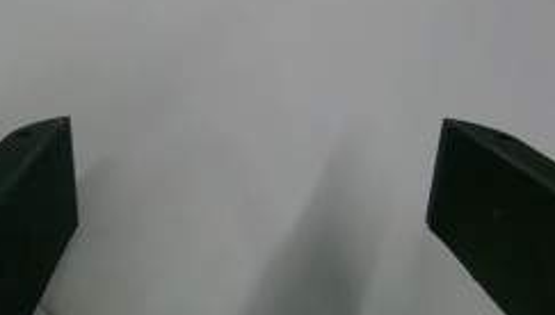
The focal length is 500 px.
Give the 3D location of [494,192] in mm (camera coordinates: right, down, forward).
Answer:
(35, 6, 87)

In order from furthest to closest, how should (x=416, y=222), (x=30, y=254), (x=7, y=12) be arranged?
(x=416, y=222) → (x=7, y=12) → (x=30, y=254)

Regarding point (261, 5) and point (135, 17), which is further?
point (261, 5)

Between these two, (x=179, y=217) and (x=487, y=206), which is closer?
(x=487, y=206)

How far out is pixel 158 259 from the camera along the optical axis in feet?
0.348

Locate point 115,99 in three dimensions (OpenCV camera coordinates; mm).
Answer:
(-40, -14, 117)

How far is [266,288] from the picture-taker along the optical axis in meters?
0.113

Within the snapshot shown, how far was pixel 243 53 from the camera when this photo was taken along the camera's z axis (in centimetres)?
14.0

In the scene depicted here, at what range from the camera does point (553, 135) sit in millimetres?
177

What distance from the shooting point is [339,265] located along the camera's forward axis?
0.404 feet

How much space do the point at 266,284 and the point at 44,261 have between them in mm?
53

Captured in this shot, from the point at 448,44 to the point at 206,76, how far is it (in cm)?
9.2

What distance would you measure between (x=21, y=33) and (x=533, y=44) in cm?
18.0

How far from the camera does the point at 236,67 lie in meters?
0.137

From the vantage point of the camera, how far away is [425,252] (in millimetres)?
135

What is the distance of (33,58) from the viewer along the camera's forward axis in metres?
0.113

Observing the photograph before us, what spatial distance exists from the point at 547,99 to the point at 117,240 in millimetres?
155

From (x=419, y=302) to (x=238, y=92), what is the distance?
0.068 m

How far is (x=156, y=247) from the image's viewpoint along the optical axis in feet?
0.350

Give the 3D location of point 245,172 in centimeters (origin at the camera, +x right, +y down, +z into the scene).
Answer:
(-0.8, 0.4, 12.4)

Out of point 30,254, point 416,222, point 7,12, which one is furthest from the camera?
point 416,222

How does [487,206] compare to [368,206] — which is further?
[368,206]

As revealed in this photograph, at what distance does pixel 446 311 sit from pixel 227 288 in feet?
0.183
